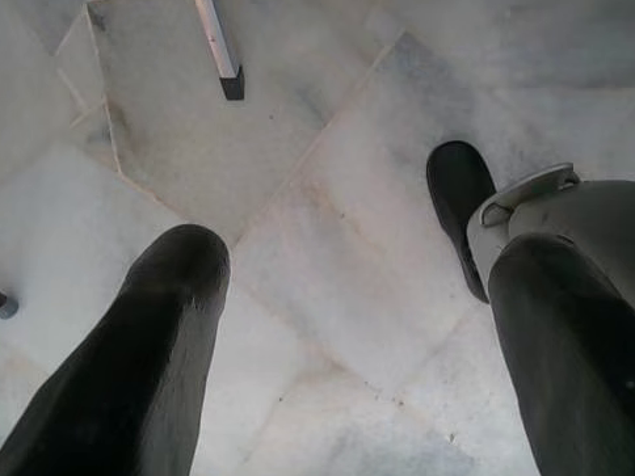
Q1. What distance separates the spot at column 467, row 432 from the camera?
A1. Maybe 0.634 m.

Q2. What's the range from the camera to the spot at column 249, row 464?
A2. Maybe 0.675 m.

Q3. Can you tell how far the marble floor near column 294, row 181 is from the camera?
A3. That's 0.618 m.

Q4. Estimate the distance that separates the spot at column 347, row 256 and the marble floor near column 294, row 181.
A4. Around 0.107 m.

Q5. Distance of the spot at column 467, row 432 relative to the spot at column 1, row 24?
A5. Roughly 0.736 m.

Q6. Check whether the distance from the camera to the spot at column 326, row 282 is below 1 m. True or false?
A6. true

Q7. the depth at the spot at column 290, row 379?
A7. About 0.654 m from the camera.

